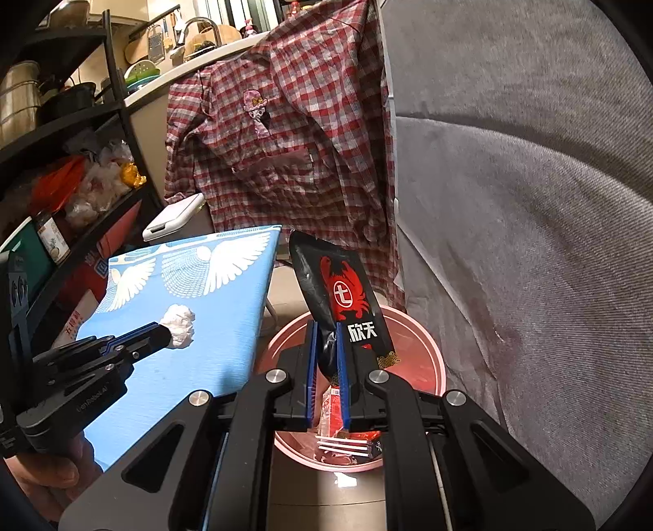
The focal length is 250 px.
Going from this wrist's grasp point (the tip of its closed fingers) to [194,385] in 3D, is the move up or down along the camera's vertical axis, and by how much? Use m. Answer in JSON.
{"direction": "down", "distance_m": 0.109}

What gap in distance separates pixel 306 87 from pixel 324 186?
0.258 m

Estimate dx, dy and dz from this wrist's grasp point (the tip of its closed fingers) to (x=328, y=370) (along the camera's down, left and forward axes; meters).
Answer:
(0.016, 0.000, -0.009)

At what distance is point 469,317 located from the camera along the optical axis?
8.86 inches

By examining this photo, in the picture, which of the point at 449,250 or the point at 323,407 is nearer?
the point at 449,250

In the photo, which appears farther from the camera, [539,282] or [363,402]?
[539,282]

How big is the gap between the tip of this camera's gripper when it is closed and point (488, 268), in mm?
144

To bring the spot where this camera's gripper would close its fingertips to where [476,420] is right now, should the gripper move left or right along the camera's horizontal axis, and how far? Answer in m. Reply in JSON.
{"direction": "right", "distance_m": 0.042}

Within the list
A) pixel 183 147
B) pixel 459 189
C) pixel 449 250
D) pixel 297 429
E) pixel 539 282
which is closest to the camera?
pixel 297 429

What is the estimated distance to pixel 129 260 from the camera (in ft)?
1.676

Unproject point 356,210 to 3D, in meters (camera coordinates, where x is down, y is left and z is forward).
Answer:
(-0.126, -0.065, 0.545)

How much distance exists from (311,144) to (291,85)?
16.1 cm

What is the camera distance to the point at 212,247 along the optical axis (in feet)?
1.643

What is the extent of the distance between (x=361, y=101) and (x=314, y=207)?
36.5 cm

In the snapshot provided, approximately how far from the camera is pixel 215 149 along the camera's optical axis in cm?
67.6

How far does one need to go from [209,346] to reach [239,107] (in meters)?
0.657

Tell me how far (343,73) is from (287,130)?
271 mm

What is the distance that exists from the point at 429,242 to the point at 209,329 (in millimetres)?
330

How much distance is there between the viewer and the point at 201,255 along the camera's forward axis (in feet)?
1.603

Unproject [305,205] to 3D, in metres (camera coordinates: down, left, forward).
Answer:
(-0.181, 0.061, 0.711)

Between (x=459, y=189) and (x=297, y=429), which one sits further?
(x=459, y=189)

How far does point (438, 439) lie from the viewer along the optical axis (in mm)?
58

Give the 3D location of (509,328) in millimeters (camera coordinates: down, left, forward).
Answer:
(45, -137, 147)

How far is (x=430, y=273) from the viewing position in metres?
0.326

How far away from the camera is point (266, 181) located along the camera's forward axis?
71.7 cm

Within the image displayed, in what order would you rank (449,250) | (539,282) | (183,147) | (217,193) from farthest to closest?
(217,193) → (183,147) → (449,250) → (539,282)

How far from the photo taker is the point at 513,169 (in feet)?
0.387
